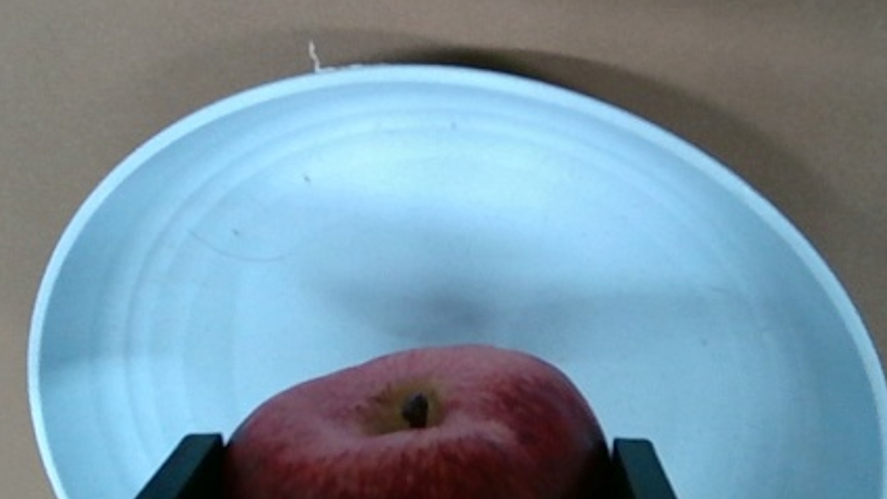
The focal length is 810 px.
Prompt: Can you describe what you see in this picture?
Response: A red apple is held between two dark gripper fingers above a pale blue plate on a brown surface.

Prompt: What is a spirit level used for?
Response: It is used to check whether a surface is perfectly horizontal or vertical.

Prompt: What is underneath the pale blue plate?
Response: A plain brown surface

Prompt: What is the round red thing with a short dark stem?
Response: An apple

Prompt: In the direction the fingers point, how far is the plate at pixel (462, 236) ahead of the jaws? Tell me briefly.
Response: 0.022 m from the fingertips.

